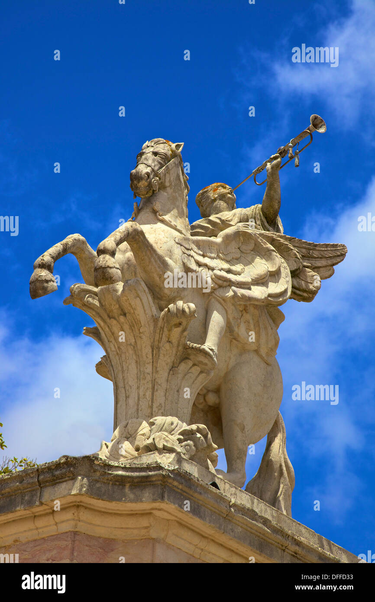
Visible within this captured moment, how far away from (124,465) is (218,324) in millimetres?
2329

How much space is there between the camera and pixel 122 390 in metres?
8.62

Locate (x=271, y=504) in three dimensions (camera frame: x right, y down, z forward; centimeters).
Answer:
(89, 216, 952)

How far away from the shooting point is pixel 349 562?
909cm

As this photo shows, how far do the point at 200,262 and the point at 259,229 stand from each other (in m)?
1.38

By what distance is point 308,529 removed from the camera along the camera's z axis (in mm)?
8836

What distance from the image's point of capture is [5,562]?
7137 mm

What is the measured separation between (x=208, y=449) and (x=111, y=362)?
1373mm

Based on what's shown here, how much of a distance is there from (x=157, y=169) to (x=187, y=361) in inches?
87.3

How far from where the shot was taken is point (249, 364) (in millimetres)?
9477

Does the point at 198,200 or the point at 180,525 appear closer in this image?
the point at 180,525

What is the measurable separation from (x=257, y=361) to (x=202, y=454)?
1.84 meters

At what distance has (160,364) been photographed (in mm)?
8523

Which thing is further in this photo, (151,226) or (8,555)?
(151,226)

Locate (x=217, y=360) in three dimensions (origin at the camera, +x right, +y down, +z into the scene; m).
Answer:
(0.30, 0.61, 9.14)

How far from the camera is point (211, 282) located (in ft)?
30.4

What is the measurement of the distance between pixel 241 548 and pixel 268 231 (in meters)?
4.15

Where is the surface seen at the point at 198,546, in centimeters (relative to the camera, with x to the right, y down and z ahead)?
(9, 202, 737)

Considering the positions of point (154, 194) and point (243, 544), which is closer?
point (243, 544)

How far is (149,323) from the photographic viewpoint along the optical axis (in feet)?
28.0

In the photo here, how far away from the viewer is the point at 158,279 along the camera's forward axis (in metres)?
8.78
